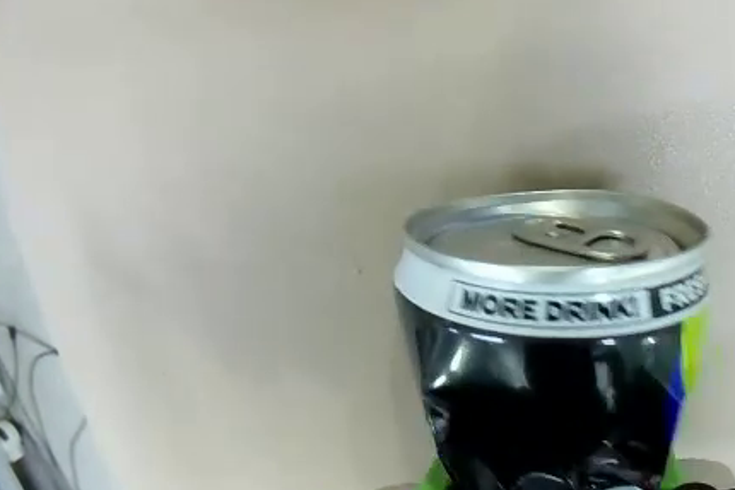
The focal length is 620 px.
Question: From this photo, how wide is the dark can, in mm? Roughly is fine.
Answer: About 50 millimetres.

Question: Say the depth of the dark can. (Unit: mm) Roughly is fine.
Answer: About 94 millimetres.

